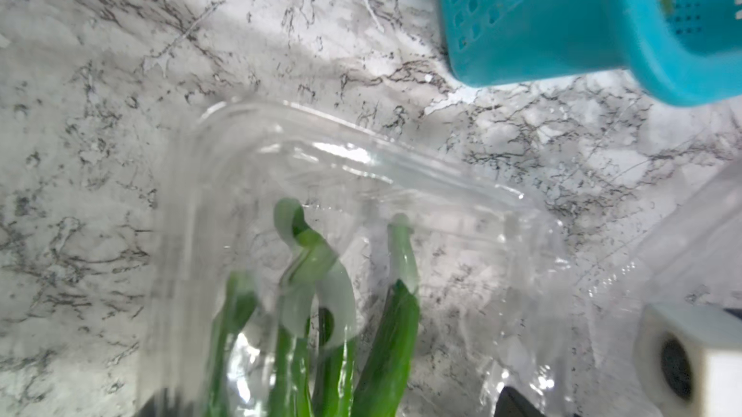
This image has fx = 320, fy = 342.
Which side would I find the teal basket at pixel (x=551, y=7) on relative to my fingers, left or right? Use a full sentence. The teal basket at pixel (x=551, y=7) lies to the gripper's right.
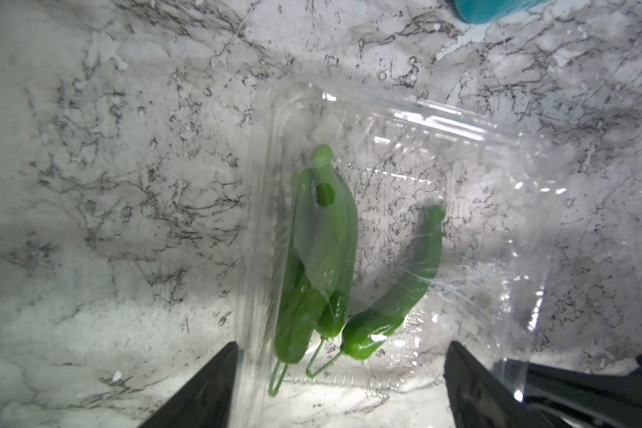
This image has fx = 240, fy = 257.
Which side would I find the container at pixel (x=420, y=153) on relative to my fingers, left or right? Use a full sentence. The container at pixel (x=420, y=153) lies to the gripper's right.
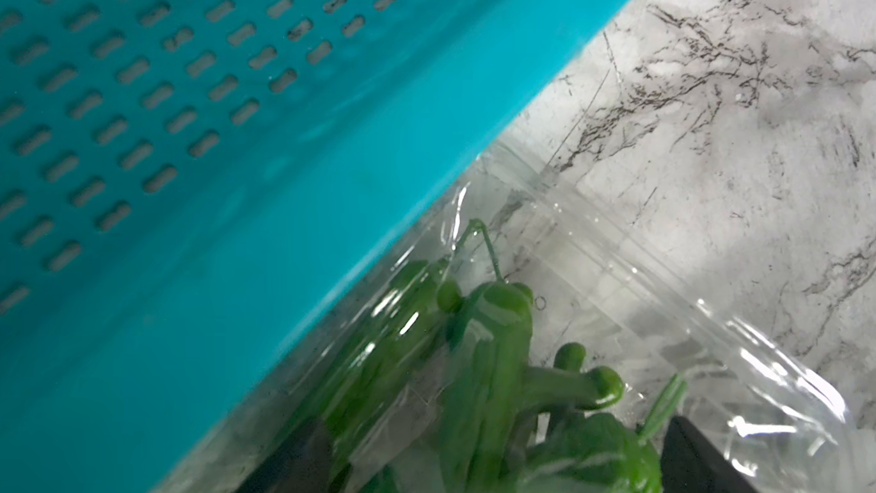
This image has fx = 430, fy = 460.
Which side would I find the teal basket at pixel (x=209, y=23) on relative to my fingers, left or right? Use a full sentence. The teal basket at pixel (x=209, y=23) lies to the gripper's left.
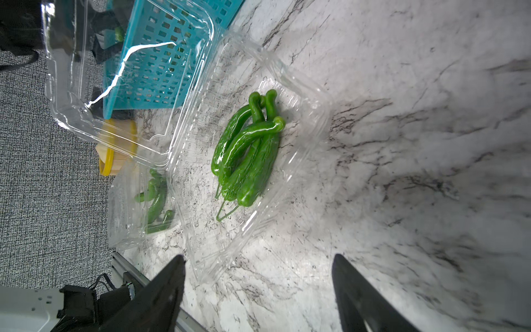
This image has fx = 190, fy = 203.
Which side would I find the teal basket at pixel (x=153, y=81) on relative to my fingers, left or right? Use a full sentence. The teal basket at pixel (x=153, y=81) lies to the gripper's left.
